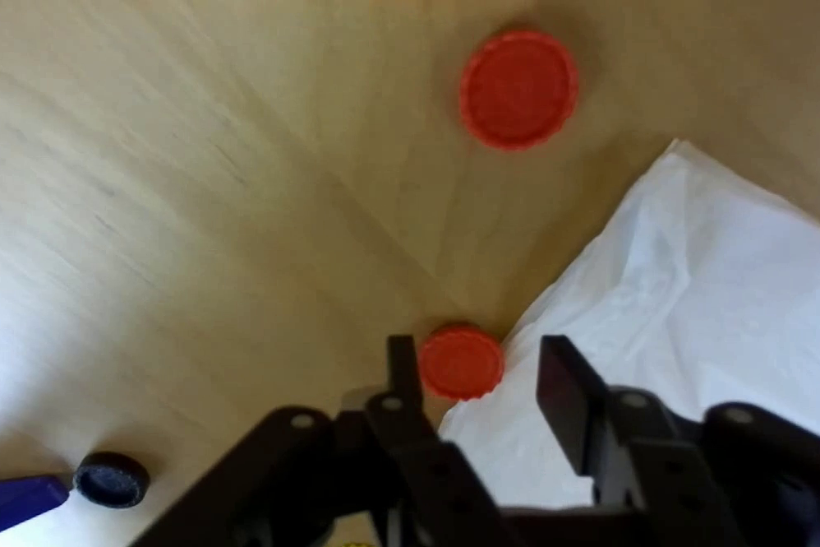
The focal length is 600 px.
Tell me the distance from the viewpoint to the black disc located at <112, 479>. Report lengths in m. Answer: 0.269 m.
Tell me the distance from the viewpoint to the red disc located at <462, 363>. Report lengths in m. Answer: 0.224 m.
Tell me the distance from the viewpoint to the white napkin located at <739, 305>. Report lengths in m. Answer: 0.209 m.
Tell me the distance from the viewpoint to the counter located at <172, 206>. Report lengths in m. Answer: 0.196 m.
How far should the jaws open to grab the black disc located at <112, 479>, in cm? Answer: The black disc located at <112, 479>: about 3.1 cm.
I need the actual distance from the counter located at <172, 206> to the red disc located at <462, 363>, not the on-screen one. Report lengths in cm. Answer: approx 11.6 cm
